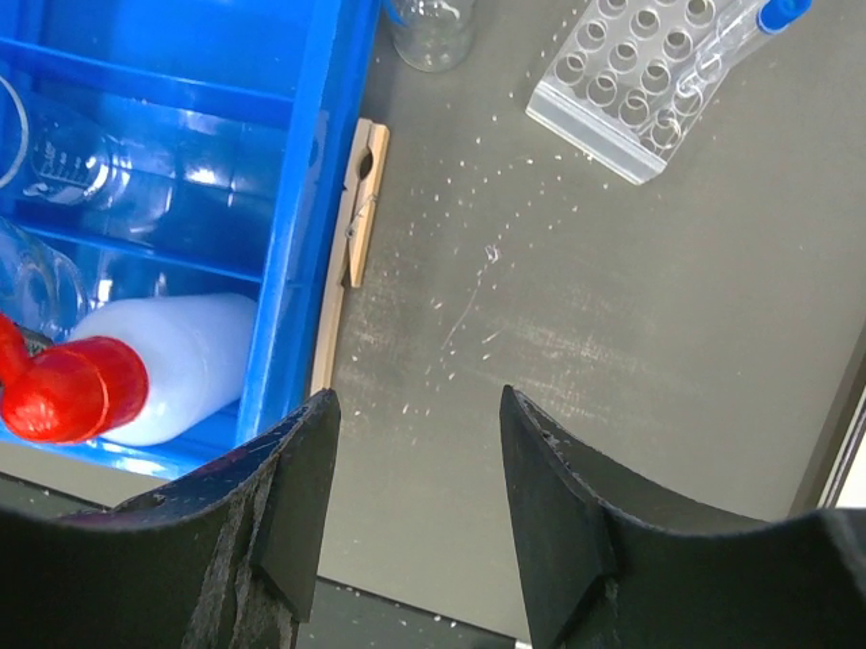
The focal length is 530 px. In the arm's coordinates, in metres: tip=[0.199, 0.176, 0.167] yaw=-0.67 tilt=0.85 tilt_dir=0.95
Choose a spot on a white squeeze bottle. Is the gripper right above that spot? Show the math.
White squeeze bottle: at (149, 365)
Going straight down, the gripper lands at: (437, 357)
Error right in the picture ≈ -0.101 m
Error up in the picture ≈ 0.005 m
Picture right, in the arm's axes = (cos(yaw), sin(yaw)) = (cos(-0.67), sin(-0.67)) = (0.784, -0.621)
Picture up, in the arm's axes = (-sin(yaw), cos(yaw)) = (0.621, 0.784)
Move = error right × picture right + error up × picture up = -0.101 × (0.784, -0.621) + 0.005 × (0.621, 0.784) = (-0.076, 0.067) m
Goal = tip + move = (0.199, 0.176) + (-0.076, 0.067) = (0.123, 0.243) m
Length of the move = √((-0.076)² + 0.067²) = 0.101 m
Lined up (within 0.02 m)? 0.101 ≥ 0.02, so no
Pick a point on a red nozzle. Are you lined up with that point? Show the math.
Red nozzle: at (83, 388)
Going straight down, the gripper lands at: (437, 357)
Error right in the picture ≈ -0.106 m
Error up in the picture ≈ 0.000 m
Picture right, in the arm's axes = (cos(yaw), sin(yaw)) = (cos(-0.67), sin(-0.67)) = (0.784, -0.621)
Picture up, in the arm's axes = (-sin(yaw), cos(yaw)) = (0.621, 0.784)
Move = error right × picture right + error up × picture up = -0.106 × (0.784, -0.621) + 0.000 × (0.621, 0.784) = (-0.083, 0.066) m
Goal = tip + move = (0.199, 0.176) + (-0.083, 0.066) = (0.116, 0.242) m
Length of the move = √((-0.083)² + 0.066²) = 0.106 m
Lined up (within 0.02 m)? 0.106 ≥ 0.02, so no
